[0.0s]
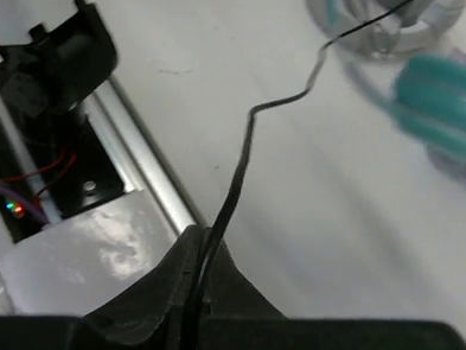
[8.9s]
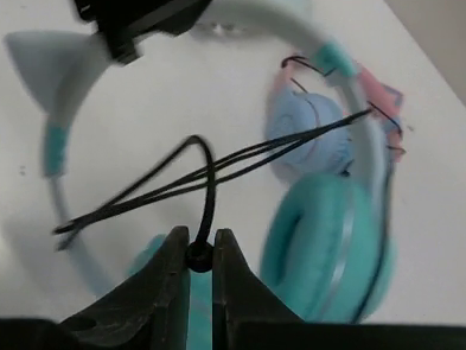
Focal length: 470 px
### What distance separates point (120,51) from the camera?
16.5 centimetres

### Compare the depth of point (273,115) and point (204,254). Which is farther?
point (273,115)

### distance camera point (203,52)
53.0 centimetres

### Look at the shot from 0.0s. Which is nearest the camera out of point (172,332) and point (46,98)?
point (172,332)

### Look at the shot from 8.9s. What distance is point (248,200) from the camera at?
48.2 centimetres

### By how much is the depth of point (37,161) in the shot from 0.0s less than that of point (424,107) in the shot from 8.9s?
23.0 centimetres

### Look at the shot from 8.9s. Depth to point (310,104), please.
47.4 centimetres

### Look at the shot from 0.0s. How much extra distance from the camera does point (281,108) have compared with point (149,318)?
49.9 centimetres

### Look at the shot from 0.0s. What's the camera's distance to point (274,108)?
57.3 centimetres

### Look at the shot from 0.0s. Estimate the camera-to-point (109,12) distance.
58.8 centimetres

